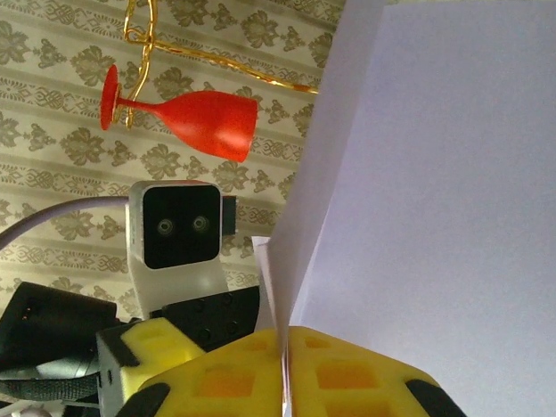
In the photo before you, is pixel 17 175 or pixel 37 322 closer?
pixel 37 322

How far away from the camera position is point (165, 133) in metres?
0.66

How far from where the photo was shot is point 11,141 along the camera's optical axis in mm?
596

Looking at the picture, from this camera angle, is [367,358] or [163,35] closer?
[367,358]

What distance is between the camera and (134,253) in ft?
0.62

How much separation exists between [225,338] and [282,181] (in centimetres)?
55.9

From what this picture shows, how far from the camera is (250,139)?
16.61 inches

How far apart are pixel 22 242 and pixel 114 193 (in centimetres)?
17.2

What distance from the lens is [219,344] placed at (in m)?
0.18

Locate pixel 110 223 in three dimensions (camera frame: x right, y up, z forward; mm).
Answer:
(-310, -27, 644)

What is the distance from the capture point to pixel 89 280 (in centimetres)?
64.8

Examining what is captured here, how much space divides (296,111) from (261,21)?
0.592 feet

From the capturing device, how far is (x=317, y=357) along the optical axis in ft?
0.24

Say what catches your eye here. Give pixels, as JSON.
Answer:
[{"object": "sheet", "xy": [421, 175]}]

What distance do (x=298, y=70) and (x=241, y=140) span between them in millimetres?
345

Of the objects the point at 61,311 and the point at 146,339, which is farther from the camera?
the point at 61,311

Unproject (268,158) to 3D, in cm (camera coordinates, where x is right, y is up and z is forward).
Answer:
(-1.9, 10.2, 71.0)

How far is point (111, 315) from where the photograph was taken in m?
0.22
